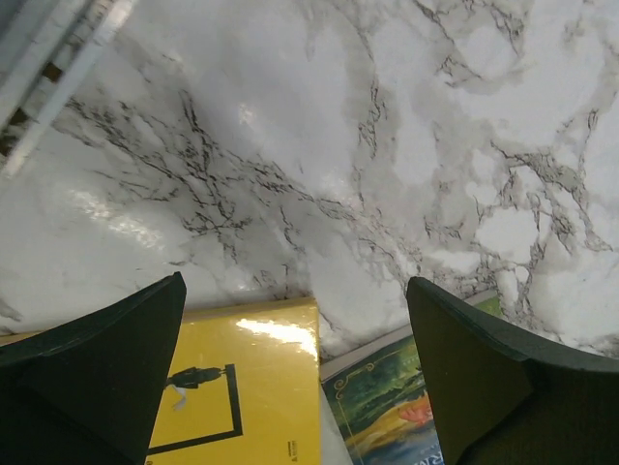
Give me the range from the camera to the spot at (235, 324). 22.9 centimeters
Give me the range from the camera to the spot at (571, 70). 24.3 centimeters
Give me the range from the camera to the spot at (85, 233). 20.4 centimeters
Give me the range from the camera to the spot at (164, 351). 12.9 centimeters
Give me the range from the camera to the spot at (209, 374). 23.5 centimeters
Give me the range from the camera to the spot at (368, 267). 25.5 centimeters
